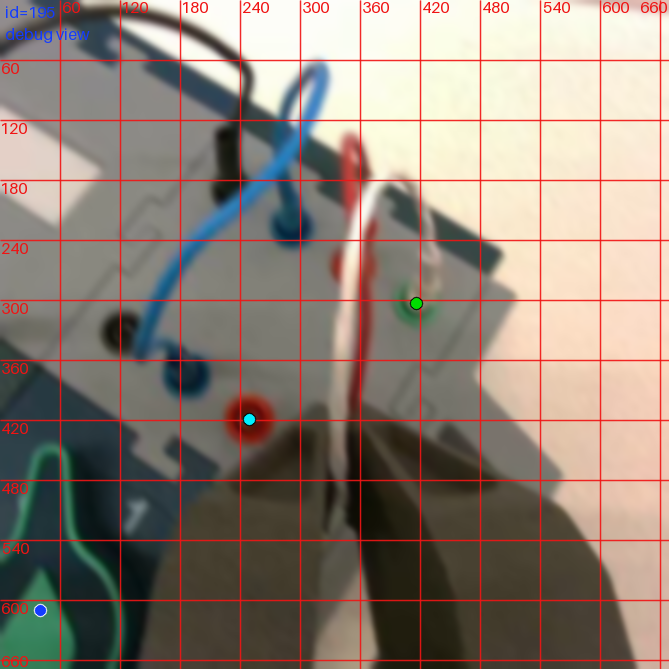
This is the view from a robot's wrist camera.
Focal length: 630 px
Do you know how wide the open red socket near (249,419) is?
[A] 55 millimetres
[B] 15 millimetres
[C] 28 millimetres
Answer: B
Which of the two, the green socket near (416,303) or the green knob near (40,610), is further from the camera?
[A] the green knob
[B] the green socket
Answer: B
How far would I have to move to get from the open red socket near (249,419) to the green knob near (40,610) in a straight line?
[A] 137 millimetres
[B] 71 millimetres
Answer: B
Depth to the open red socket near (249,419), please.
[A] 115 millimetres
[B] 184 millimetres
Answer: B
